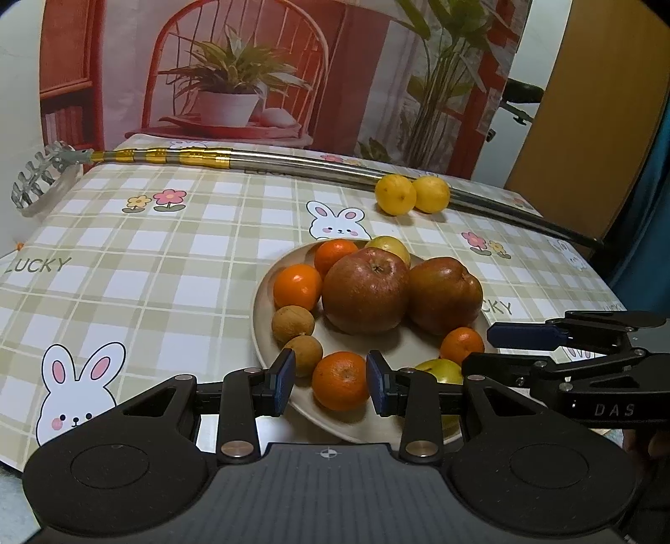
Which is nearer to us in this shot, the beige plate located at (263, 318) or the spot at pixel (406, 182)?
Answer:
Weighing the beige plate located at (263, 318) against the spot at pixel (406, 182) for camera distance, the nearer is the beige plate located at (263, 318).
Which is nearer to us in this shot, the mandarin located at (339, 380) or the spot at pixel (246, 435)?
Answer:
Weighing the mandarin located at (339, 380) against the spot at pixel (246, 435) for camera distance, the nearer is the spot at pixel (246, 435).
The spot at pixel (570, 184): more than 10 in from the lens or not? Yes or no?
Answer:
yes
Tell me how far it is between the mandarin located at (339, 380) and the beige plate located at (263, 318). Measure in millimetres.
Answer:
Measured in 3D, the distance from the mandarin located at (339, 380) to the beige plate located at (263, 318) is 71 mm.
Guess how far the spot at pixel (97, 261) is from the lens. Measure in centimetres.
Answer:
The z-distance from the camera to the spot at pixel (97, 261) is 22.7 cm.
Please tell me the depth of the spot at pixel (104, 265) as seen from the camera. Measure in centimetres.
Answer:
The spot at pixel (104, 265) sits 22.6 cm from the camera.
